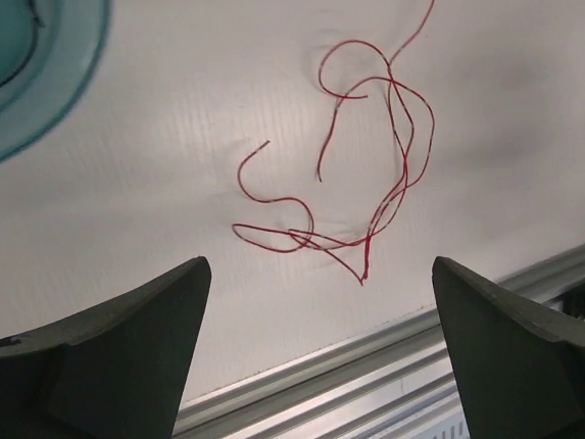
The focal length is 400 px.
Question: From this vantage point, how far off is the translucent teal plastic tub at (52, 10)?
Answer: 20.0 cm

Question: distance left right from fingers to the translucent teal plastic tub?
Answer: 12.4 cm to the left

